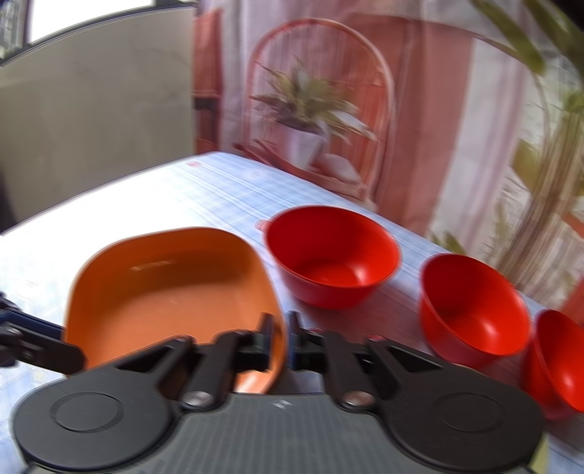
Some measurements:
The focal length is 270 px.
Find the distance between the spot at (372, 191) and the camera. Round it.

51 cm

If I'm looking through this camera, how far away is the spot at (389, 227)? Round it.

37 cm

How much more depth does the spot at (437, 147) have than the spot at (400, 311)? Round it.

13 cm

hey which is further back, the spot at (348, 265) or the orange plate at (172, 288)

the spot at (348, 265)

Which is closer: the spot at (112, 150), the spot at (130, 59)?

the spot at (130, 59)

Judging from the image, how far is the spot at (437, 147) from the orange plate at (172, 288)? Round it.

43 cm

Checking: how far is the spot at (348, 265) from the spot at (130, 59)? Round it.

114 cm

